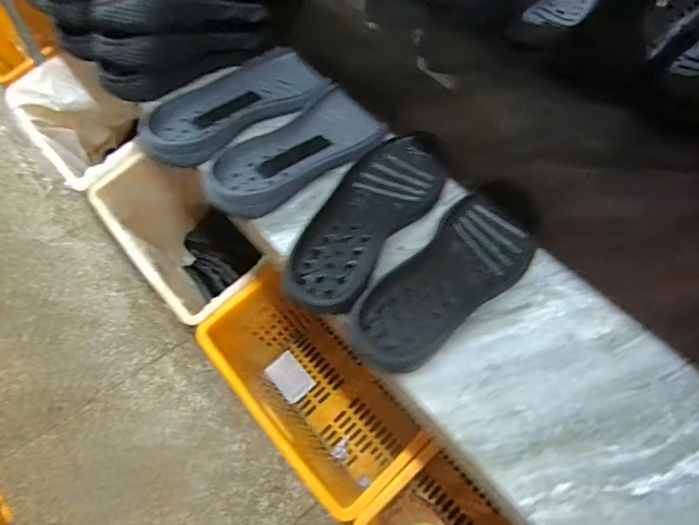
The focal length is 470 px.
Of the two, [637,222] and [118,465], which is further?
[118,465]

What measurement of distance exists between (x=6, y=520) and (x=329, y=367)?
886mm

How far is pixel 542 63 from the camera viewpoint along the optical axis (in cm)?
68.4

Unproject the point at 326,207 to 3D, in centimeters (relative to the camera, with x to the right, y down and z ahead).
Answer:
(-2.7, -6.2, 52.8)

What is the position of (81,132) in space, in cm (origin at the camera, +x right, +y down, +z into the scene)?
(-82.3, -40.0, 142.9)

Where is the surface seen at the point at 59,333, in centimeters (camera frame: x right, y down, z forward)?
(-92.4, 22.8, 148.4)

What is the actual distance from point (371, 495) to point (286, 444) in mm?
180

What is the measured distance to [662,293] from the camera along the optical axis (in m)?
0.597

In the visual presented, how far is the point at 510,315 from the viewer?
49.4 centimetres

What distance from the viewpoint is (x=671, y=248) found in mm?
612

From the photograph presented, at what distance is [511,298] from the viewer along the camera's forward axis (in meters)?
0.505

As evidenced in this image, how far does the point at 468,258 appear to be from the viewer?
19.89 inches

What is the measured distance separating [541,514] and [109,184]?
45.70 inches

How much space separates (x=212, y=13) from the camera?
633mm

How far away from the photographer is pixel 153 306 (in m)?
1.526

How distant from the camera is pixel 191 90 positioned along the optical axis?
25.03 inches

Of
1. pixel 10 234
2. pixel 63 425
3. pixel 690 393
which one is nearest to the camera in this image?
pixel 690 393

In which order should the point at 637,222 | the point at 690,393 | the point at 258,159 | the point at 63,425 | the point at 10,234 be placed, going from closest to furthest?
the point at 690,393 < the point at 258,159 < the point at 637,222 < the point at 63,425 < the point at 10,234

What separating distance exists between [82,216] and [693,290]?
5.901ft

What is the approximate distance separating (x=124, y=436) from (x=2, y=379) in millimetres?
436

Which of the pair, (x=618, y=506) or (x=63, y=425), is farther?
(x=63, y=425)

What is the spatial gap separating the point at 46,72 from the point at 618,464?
1601mm

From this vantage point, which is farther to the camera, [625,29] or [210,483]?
[210,483]
